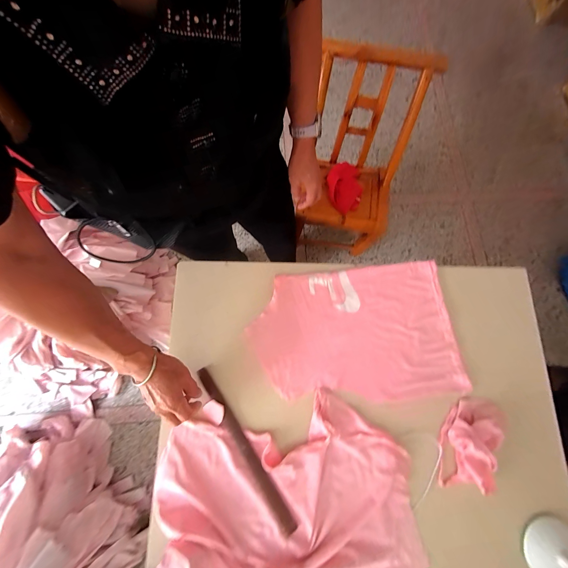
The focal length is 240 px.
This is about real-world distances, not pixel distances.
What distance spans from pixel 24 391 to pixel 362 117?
6.763ft

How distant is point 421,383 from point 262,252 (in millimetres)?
893

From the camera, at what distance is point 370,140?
2.901ft

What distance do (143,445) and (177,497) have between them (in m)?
0.744

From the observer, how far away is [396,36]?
1456 mm

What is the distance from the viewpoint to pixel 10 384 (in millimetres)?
1035

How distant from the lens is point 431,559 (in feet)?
1.392

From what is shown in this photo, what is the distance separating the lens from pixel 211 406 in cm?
46.1

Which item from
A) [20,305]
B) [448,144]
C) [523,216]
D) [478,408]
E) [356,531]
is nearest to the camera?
[20,305]

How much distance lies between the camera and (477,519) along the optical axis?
0.441 m

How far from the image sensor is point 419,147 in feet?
4.370

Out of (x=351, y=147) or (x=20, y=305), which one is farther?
(x=351, y=147)

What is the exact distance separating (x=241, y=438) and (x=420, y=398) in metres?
0.358

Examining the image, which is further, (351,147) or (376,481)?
(351,147)

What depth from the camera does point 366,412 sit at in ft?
1.551

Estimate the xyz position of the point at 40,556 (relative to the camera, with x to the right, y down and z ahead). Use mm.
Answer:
(-744, 832, 742)

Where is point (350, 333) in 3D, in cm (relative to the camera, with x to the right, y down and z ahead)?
(13.8, 10.3, 50.7)

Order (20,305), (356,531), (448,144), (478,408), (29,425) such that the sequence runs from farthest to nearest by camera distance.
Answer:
(448,144) → (29,425) → (478,408) → (356,531) → (20,305)

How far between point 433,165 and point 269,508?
1.610 metres

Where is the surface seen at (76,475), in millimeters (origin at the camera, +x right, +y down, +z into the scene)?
(-757, 699, 887)

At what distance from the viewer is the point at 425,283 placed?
20.85 inches

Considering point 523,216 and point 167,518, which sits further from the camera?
point 523,216

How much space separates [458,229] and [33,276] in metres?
1.560
